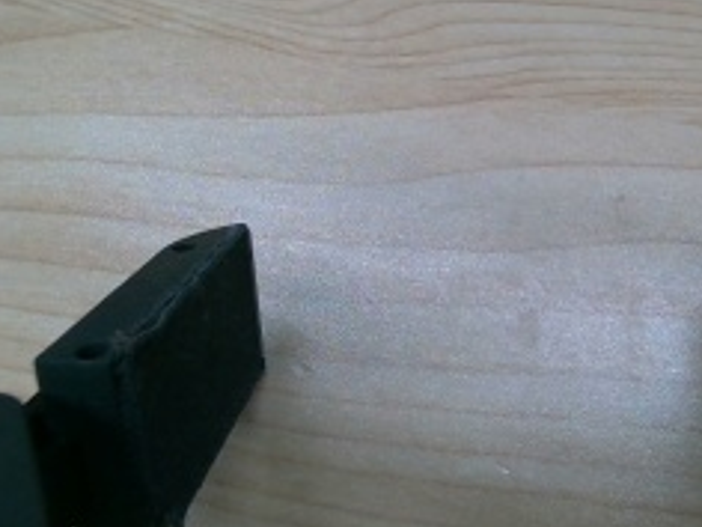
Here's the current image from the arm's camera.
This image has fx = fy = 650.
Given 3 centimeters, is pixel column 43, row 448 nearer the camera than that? no
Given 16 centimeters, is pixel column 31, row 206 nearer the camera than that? yes
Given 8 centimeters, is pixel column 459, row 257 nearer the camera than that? no
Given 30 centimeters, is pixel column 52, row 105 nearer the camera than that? yes
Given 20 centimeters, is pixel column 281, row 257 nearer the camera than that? yes
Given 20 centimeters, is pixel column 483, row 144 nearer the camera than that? yes
